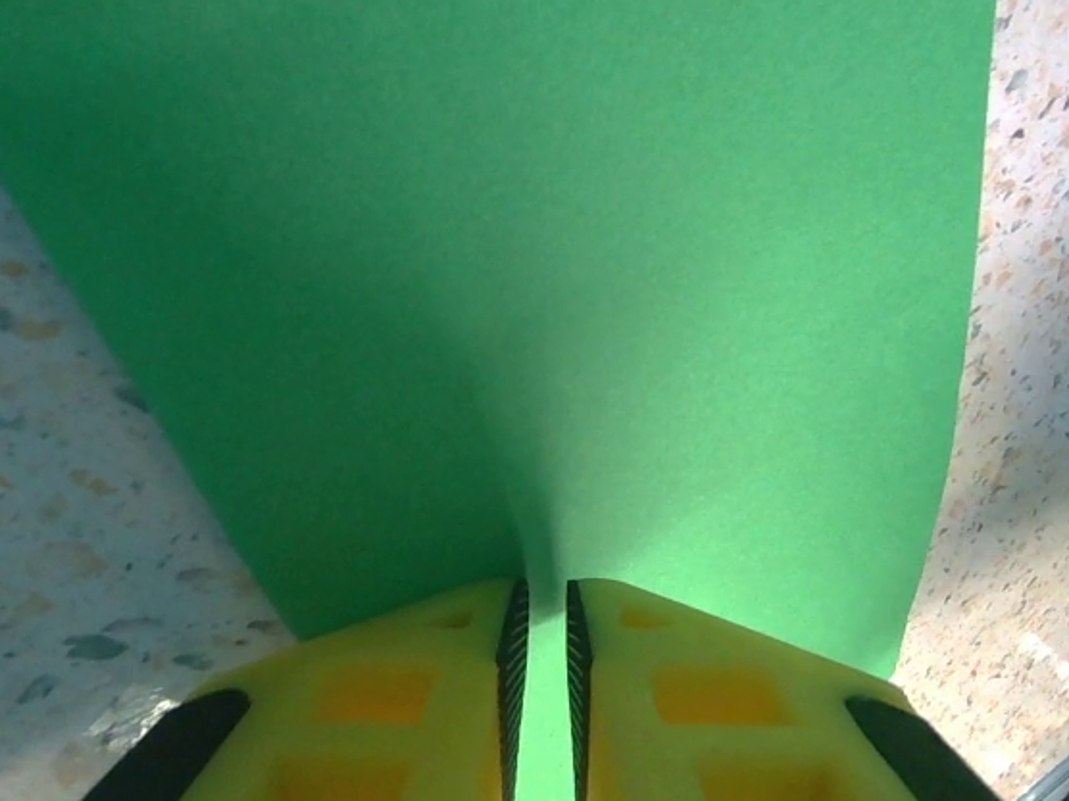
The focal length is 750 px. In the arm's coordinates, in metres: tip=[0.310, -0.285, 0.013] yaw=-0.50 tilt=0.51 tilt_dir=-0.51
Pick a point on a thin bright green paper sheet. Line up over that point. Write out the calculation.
Thin bright green paper sheet: pixel (510, 225)
Where the gripper would land: (539, 606)
Error right in the image: about -0.004 m
Error up in the image: about 0.050 m
Image right, in the arm's axes = (cos(yaw), sin(yaw)) = (cos(-0.50), sin(-0.50)) = (0.878, -0.479)
Image up, in the arm's axes = (-sin(yaw), cos(yaw)) = (0.479, 0.878)
Move = error right * image right + error up * image up = -0.004 * (0.878, -0.479) + 0.050 * (0.479, 0.878) = (0.020, 0.046) m
Target = tip + move = (0.310, -0.285) + (0.020, 0.046) = (0.330, -0.239) m
Distance to move = sqrt(0.020^2 + 0.046^2) = 0.050 m
Lined up already (within 0.02 m)? 0.050 >= 0.02, so no
